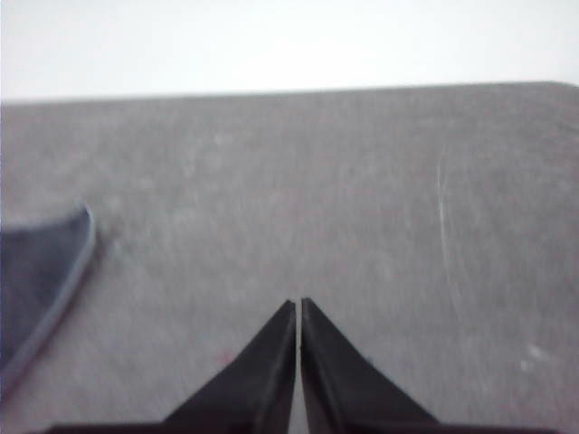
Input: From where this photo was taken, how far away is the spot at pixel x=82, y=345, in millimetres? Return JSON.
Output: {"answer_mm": 275}
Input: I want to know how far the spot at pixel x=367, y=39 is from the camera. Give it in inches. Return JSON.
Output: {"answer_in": 25.7}
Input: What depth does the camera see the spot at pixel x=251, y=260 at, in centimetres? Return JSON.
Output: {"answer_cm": 33.9}
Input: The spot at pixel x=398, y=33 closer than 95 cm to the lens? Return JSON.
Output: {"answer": true}
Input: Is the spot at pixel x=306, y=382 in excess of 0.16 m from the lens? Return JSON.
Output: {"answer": false}
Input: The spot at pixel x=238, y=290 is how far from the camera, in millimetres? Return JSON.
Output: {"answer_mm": 310}
